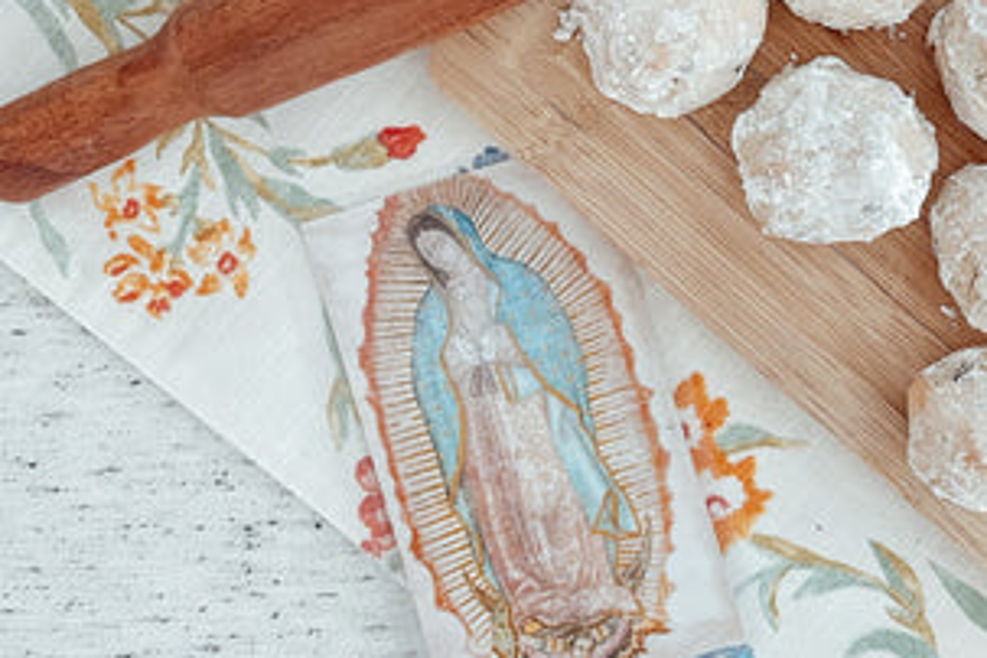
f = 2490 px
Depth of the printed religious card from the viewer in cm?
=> 51.0
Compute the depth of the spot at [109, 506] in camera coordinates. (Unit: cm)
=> 51.9
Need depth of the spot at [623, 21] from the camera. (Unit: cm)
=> 46.6
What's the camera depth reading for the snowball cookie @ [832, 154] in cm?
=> 46.9
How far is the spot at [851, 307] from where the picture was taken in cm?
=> 49.3
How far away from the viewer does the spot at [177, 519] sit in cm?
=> 51.9
